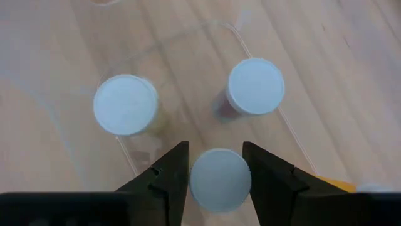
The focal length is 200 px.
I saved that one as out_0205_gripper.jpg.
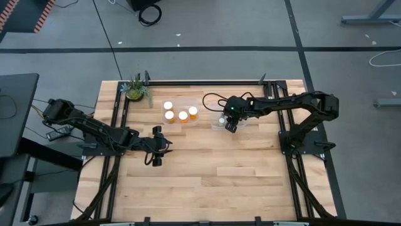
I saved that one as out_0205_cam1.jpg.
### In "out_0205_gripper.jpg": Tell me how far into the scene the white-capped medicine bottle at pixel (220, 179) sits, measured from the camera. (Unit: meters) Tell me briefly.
0.084 m, roughly.

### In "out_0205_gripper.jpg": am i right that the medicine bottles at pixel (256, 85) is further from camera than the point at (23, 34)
no

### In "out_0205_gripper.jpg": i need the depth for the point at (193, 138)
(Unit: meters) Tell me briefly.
The depth is 0.153 m.

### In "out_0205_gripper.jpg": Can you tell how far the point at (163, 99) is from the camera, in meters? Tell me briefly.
0.155 m, roughly.

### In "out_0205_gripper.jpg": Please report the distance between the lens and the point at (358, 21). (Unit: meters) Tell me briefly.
The camera is 0.179 m from the point at (358, 21).

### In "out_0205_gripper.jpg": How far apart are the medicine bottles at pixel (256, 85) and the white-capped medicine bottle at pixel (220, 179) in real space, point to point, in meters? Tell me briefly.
My estimate is 0.044 m.

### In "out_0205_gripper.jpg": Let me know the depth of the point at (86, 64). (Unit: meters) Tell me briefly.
Approximately 0.155 m.

